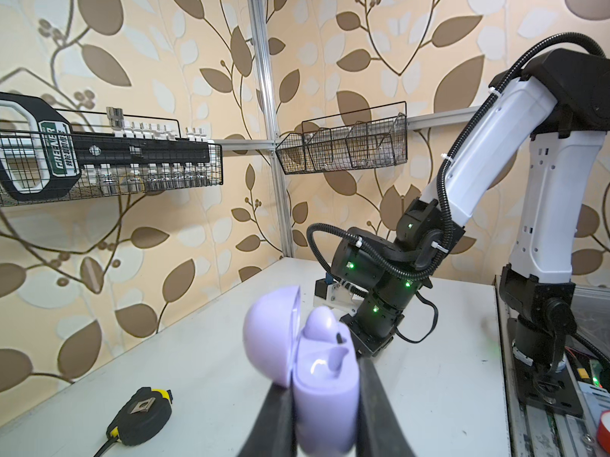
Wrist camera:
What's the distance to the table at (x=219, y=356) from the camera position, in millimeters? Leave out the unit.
534
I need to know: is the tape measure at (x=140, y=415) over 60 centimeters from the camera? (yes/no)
no
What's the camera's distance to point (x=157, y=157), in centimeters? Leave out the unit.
51.1
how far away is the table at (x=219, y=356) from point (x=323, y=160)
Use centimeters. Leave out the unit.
58.7
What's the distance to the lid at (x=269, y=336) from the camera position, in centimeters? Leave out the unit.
7.2
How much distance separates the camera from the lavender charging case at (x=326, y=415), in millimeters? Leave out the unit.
62
